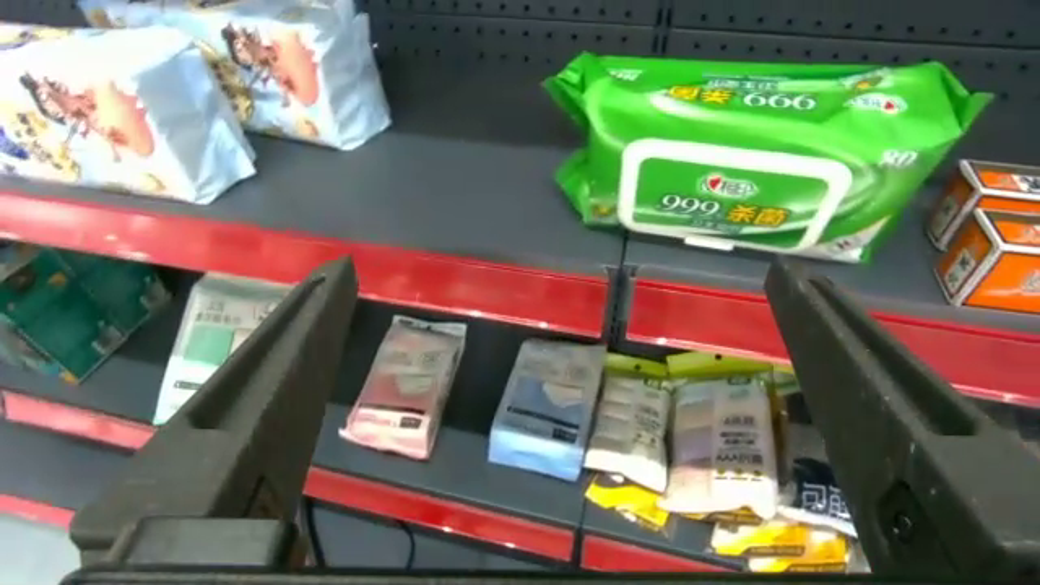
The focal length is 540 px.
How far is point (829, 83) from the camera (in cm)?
28.7
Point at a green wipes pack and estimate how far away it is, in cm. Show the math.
Location: (764, 147)
Opposite edges: (572, 154), (939, 163)
Span in pixels = √((939 − 572)² + (163 − 154)²) = 367 px
True span ≈ 20.3 cm
Depth = focal length × true span ÷ span in pixels = 540 × 20.3 ÷ 367 = 29.9 cm
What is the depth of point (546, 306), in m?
0.35
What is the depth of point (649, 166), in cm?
29.7
